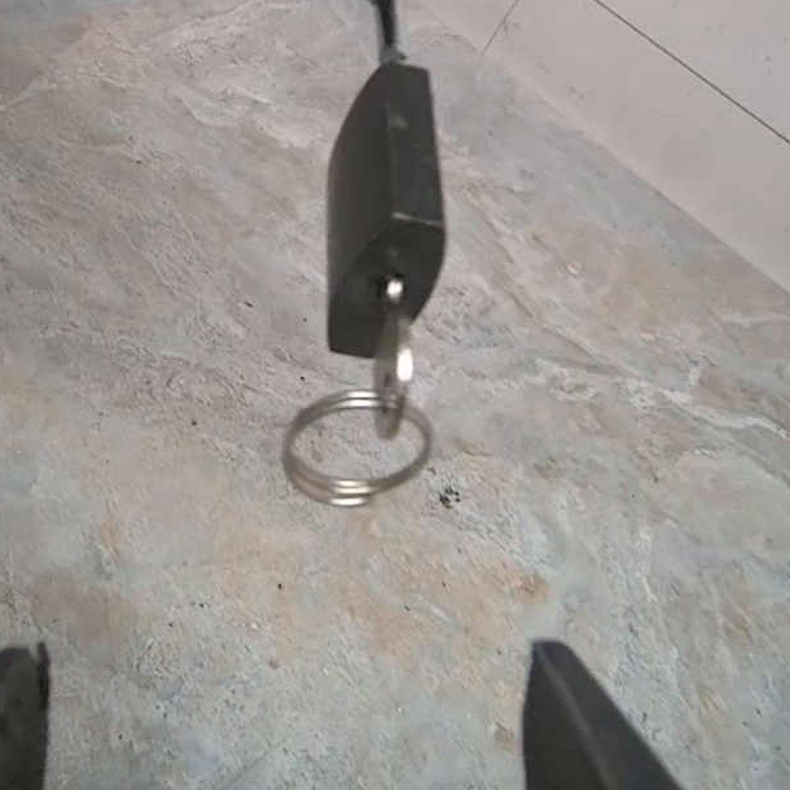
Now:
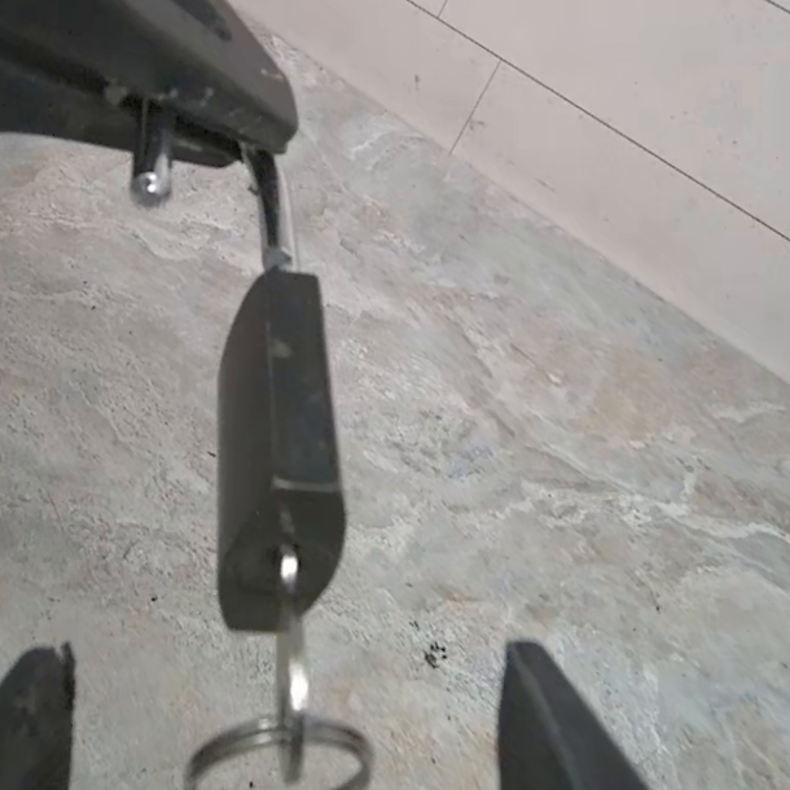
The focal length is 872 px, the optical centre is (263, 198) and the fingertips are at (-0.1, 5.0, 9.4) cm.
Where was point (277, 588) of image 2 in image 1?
[382, 307]
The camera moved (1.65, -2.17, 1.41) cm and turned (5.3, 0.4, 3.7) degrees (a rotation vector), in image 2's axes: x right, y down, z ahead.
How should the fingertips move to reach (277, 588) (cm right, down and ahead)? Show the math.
Match in image 1: (382, 307)
Lens distortion: small, but non-square pixels can throw off triangulation
Depth by eye ≈ 9.5 cm
Right of the camera ≈ 0.2 cm
Down from the camera ≈ 3.9 cm
From the fingertips = (right, down, depth) - fingertips = (0.2, 3.9, 9.5) - (-0.1, 5.0, 9.4) = (0.3, -1.1, 0.1) cm
Between the fingers? maybe
